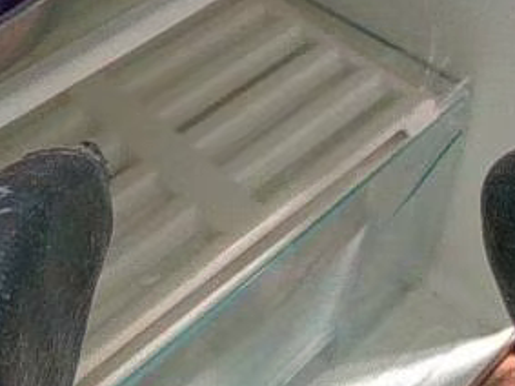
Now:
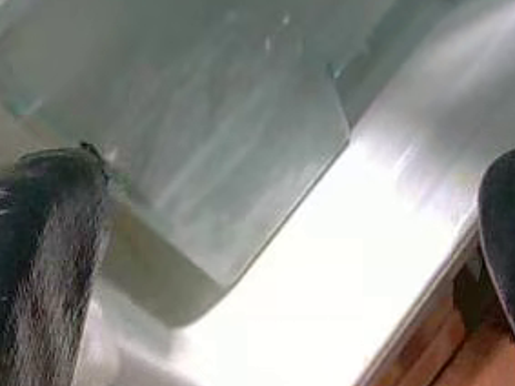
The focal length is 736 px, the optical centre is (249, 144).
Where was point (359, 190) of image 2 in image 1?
out of view
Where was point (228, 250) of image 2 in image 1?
out of view
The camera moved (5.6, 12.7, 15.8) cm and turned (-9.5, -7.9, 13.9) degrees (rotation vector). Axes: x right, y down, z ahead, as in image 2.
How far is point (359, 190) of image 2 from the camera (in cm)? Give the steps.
In image 1: out of view, so can't triangulate
Depth by eye ≈ 37.8 cm
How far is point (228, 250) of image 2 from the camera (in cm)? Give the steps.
In image 1: out of view, so can't triangulate
Depth by eye ≈ 36.0 cm
